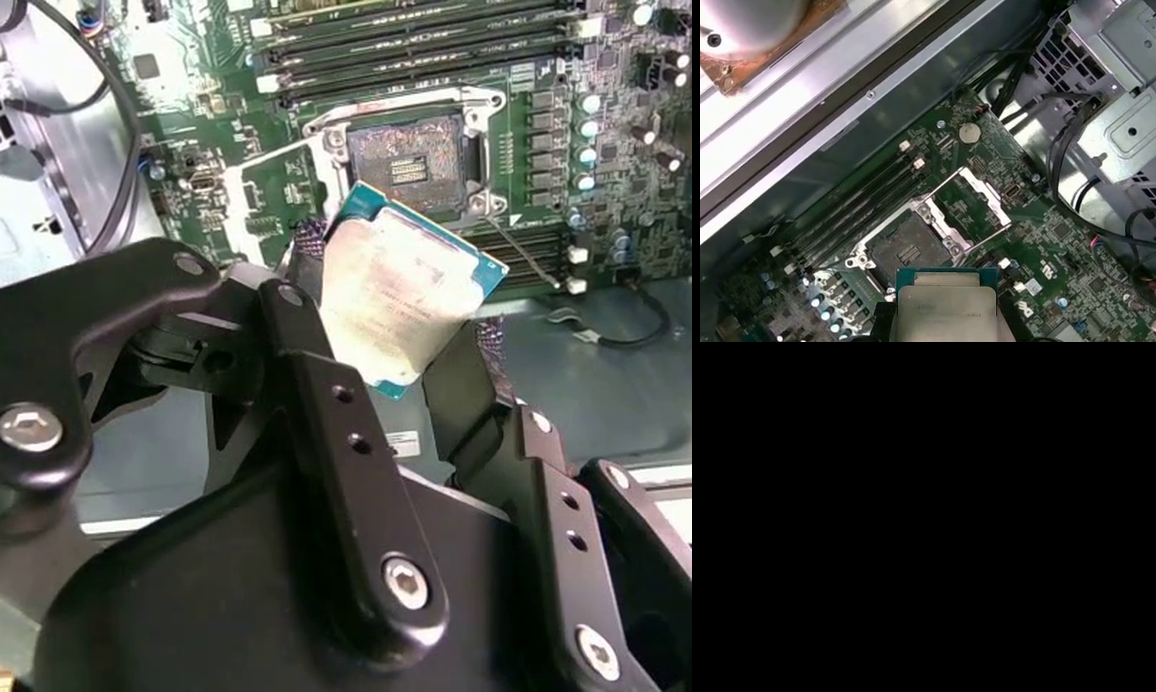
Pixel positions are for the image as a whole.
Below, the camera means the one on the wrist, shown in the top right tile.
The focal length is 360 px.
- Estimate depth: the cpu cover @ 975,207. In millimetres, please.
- I'd estimate 332 millimetres.
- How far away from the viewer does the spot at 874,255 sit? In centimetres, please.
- Looks like 32.6 centimetres.
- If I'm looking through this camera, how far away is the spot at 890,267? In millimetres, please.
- It's 325 millimetres away.
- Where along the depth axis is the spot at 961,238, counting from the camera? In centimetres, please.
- Maybe 31.6 centimetres.
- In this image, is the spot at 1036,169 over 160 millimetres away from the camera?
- Yes
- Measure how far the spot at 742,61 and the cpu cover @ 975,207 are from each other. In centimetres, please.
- It comes to 27.0 centimetres.
